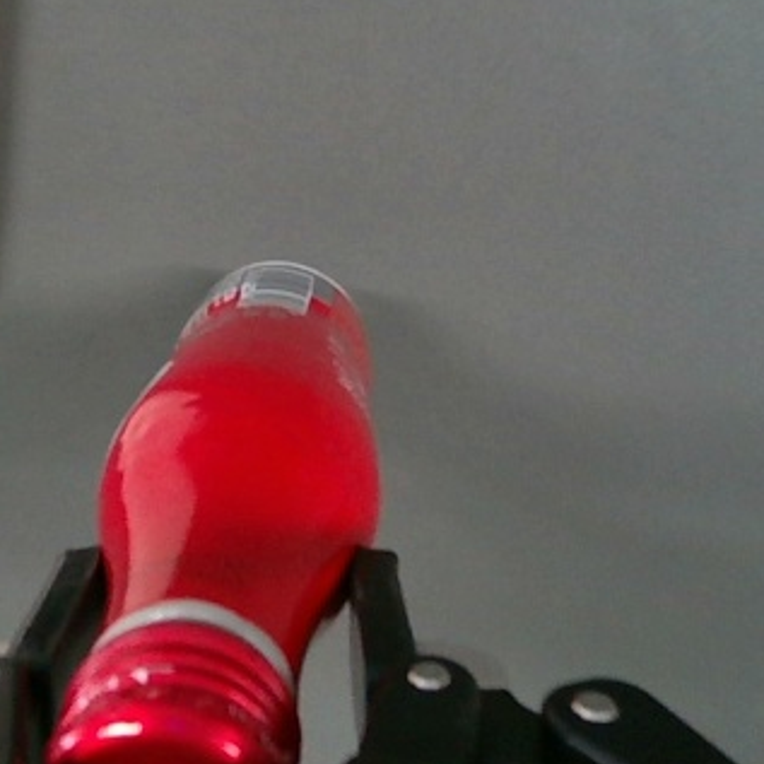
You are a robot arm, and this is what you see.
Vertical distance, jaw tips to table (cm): 18
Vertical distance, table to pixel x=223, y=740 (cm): 23
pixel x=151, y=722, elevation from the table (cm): 23
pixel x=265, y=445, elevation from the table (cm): 17
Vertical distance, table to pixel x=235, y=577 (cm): 20
